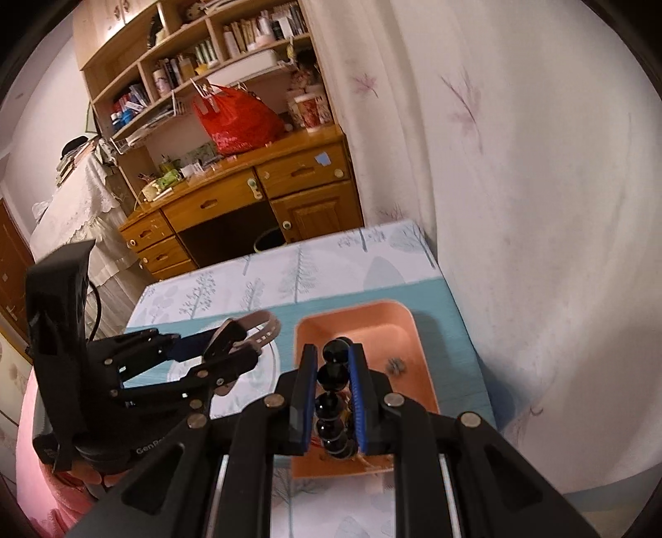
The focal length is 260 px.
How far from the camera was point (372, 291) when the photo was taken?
0.345 meters

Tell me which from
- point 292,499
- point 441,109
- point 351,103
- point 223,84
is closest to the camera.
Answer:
point 441,109

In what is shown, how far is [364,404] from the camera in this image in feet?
0.246

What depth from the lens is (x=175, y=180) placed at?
108.5 cm

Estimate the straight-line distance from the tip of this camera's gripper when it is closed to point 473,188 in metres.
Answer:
0.157

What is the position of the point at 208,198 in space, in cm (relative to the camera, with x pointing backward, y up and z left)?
(-89.9, 35.4, 50.5)

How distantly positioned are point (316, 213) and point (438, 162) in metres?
0.811

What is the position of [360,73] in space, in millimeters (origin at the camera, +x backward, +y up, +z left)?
(-391, 443, -59)

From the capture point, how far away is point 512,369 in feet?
0.725

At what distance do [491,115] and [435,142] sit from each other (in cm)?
9.6

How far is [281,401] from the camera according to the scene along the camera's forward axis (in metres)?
0.074

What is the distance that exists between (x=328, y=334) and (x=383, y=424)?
0.237 m

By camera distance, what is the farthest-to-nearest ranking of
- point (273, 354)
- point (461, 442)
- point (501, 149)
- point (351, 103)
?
point (351, 103)
point (273, 354)
point (501, 149)
point (461, 442)

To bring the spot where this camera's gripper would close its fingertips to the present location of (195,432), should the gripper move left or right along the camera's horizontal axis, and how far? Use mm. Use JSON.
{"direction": "left", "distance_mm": 40}

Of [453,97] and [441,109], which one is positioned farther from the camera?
[441,109]

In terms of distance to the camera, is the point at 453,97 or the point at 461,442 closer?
the point at 461,442

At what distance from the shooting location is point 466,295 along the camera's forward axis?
9.95 inches

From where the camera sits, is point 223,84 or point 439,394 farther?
point 223,84

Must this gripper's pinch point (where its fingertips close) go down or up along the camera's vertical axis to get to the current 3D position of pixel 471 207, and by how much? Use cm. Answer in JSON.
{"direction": "up", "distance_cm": 10.0}

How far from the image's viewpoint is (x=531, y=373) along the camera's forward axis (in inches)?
7.63

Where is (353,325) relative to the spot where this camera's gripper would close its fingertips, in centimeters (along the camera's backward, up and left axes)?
(-16.8, -1.1, -2.4)

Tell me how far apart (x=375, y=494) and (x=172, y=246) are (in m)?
1.246

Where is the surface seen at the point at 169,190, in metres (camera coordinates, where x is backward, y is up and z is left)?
(-0.953, 0.448, 0.769)

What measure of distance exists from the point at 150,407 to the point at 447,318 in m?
0.307

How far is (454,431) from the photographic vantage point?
62 mm

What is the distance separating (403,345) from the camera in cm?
27.5

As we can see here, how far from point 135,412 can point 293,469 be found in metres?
0.137
